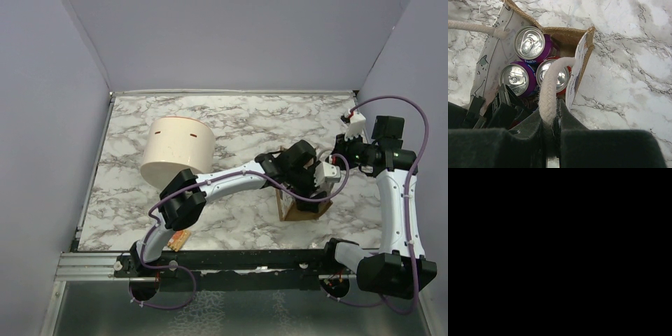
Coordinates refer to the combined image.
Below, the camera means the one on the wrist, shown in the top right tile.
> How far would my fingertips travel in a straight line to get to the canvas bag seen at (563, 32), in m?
Approximately 0.117 m
